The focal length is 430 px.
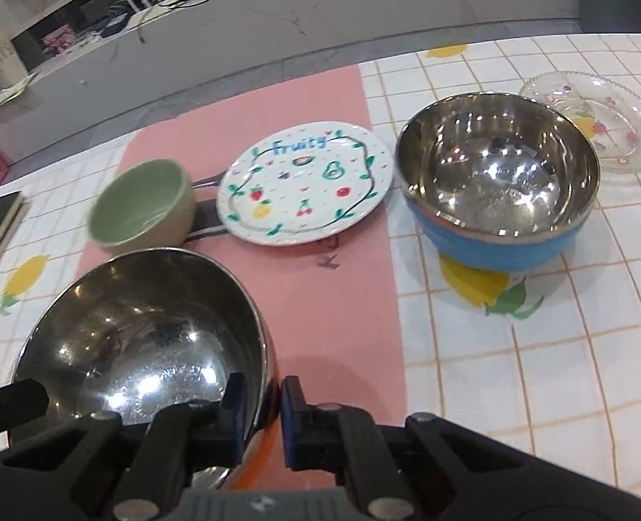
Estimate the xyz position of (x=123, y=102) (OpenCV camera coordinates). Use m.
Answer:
(-0.722, -0.608, 1.436)

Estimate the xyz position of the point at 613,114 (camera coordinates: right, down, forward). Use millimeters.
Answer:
(279, -138, 321)

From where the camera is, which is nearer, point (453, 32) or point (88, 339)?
point (88, 339)

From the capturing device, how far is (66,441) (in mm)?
72

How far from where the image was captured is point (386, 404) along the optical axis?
0.768ft

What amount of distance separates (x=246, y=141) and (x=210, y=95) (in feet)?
3.52

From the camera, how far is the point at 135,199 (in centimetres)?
35.6

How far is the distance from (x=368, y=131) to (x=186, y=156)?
7.75 inches

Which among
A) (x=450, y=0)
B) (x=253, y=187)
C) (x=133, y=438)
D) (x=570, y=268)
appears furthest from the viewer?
(x=450, y=0)

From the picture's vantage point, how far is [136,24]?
1.23m

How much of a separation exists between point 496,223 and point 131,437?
0.23 m

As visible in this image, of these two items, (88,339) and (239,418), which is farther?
(88,339)

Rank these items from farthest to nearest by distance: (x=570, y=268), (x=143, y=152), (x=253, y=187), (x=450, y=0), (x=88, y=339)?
1. (x=450, y=0)
2. (x=143, y=152)
3. (x=253, y=187)
4. (x=570, y=268)
5. (x=88, y=339)

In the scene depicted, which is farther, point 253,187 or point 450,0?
point 450,0

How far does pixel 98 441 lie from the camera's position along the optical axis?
71 millimetres

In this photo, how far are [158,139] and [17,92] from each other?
1.42 meters

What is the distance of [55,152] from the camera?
1490mm

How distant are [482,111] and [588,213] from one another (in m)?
0.10

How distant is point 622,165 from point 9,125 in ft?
6.52

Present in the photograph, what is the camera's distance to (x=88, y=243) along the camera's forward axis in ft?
1.29

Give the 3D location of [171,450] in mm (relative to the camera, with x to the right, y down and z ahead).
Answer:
(-27, 35, 71)

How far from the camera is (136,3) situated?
1295 mm

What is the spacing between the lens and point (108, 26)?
1296 mm
